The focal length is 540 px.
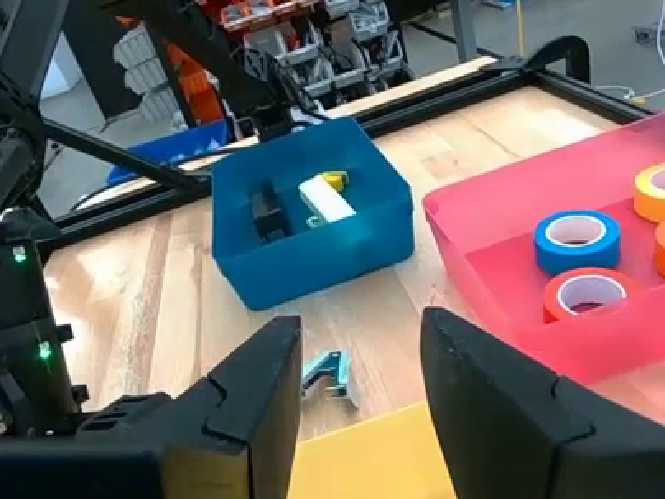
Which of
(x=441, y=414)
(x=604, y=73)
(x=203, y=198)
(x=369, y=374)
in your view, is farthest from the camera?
(x=604, y=73)

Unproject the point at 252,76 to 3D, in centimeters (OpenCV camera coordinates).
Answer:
(-9.9, -21.3, 64.5)

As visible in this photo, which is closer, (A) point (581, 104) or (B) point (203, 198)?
(A) point (581, 104)

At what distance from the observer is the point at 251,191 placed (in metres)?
0.648

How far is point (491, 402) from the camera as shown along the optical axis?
74mm

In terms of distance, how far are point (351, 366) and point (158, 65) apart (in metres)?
2.510

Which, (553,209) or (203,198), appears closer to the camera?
(553,209)

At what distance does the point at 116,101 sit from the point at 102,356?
14.045ft

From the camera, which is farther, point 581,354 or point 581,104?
point 581,104

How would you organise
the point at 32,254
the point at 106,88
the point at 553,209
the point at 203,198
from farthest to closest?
the point at 106,88
the point at 203,198
the point at 553,209
the point at 32,254

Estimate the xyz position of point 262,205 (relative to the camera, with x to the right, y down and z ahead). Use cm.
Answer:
(-7.4, -4.7, 55.4)

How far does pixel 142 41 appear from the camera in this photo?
2495 millimetres

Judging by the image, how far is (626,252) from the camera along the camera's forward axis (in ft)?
1.394

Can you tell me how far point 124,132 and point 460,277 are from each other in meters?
4.020

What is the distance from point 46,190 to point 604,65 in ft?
11.619

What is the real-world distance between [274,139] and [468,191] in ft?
1.164

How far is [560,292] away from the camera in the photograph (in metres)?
0.370

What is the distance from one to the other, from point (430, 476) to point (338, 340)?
0.155 metres

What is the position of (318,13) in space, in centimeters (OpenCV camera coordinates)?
(-6.2, -98.7, 219.9)

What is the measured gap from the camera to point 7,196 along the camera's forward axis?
27.6 cm

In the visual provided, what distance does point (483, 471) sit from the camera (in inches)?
3.07

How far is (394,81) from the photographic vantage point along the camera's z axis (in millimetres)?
2371

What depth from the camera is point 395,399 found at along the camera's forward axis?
1.204 feet
